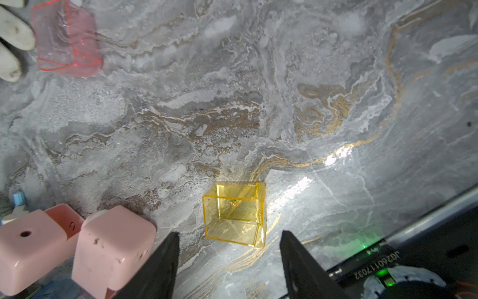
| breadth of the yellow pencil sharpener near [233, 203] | 7 centimeters |
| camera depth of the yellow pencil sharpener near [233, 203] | 19 centimeters |
